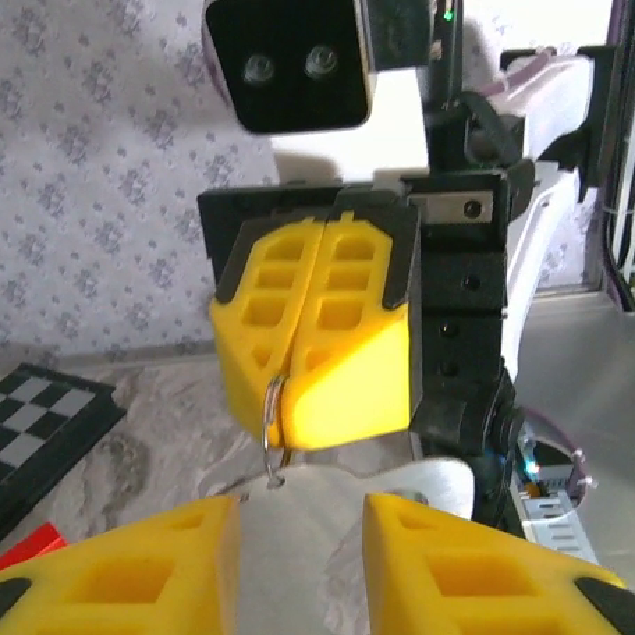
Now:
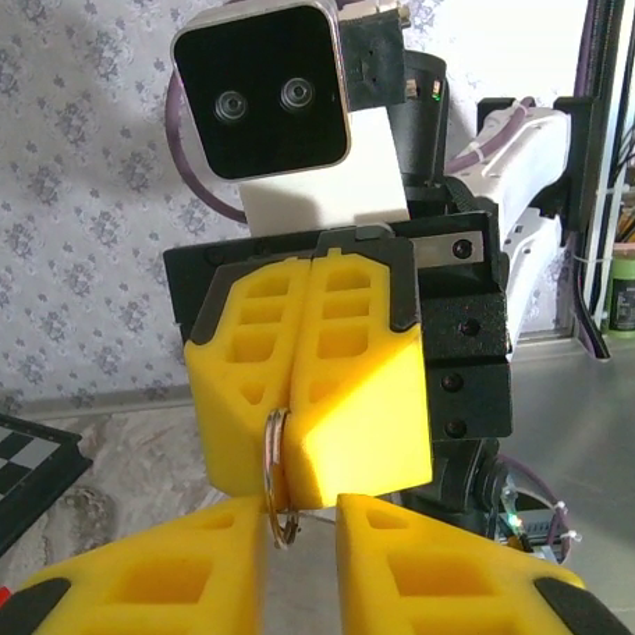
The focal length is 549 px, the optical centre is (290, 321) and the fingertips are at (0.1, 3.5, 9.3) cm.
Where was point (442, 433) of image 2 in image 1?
[438, 374]
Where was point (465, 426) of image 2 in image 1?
[457, 368]
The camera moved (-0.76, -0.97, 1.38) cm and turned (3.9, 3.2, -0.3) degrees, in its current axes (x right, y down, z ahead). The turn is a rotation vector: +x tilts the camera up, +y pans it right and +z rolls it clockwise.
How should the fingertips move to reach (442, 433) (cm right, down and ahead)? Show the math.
Same point in image 1: (438, 374)
Lens distortion: small
Corrected for the turn = (438, 374) rotated by (-3.9, -3.2, 0.3) degrees = (406, 412)
Parallax in x = 406 − 442 = -36 px
Pixels from centre = 406 − 290 = 116 px
Depth = (focal length × move right − pixels from centre × move ahead) ÷ parallax = (549 × (-0.76) − 116 × 1.38) ÷ (-36) = (-417.24 − 160.08) ÷ (-36) = -577.32 ÷ (-36) = 16.0 cm
Right of the camera = (x − centre x) × depth ÷ focal length = (442 − 290) × 16.0 ÷ 549 = 4.4 cm
Down from the camera = (y − centre y) × depth ÷ focal length = (433 − 321) × 16.0 ÷ 549 = 3.3 cm
Offset = (right, down, depth) − fingertips = (4.4, 3.3, 16.0) − (0.1, 3.5, 9.3) = (4.3, -0.2, 6.7) cm
Would closing now pinch that exact spot? no
